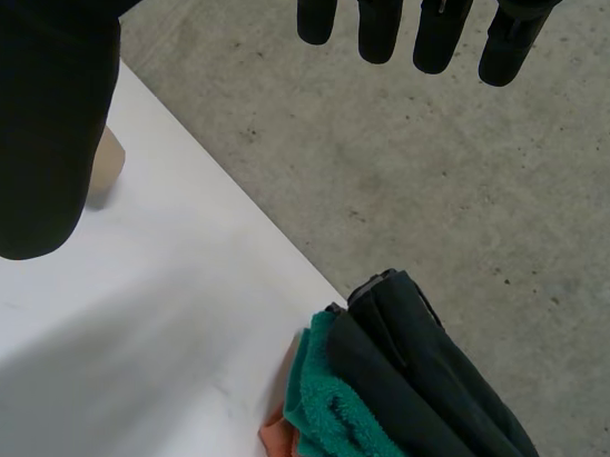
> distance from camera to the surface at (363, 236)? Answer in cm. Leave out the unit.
69.5
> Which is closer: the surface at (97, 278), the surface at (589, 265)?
surface at (97, 278)
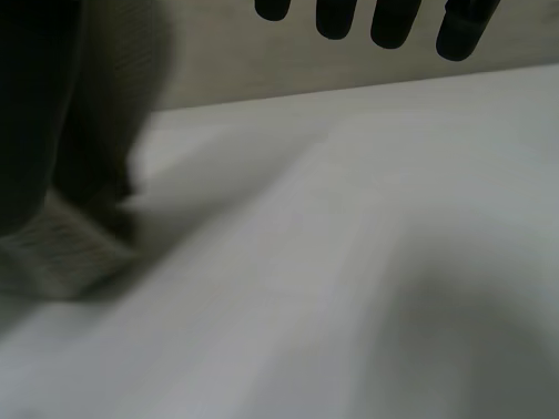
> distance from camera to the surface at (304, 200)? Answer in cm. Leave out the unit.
37.3
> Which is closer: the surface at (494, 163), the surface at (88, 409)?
surface at (88, 409)
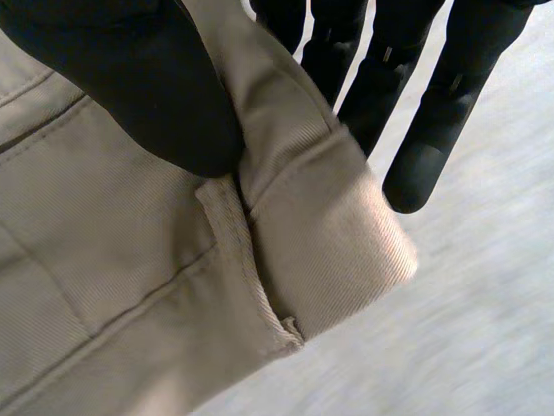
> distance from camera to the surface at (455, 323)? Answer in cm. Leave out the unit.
52.3
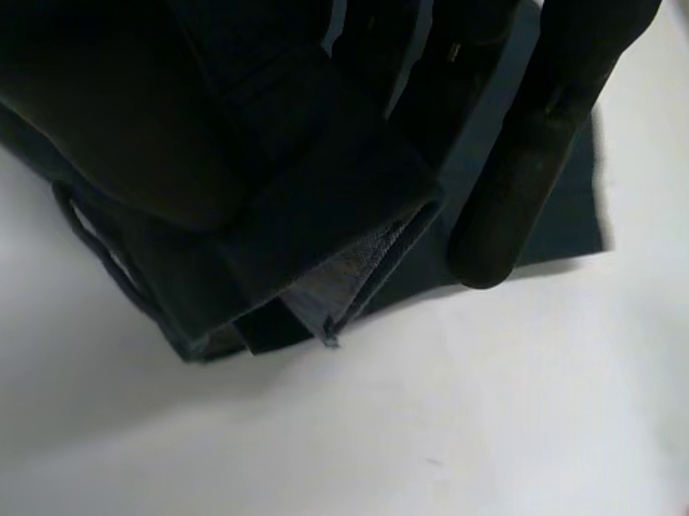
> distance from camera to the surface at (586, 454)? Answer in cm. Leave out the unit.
33.4
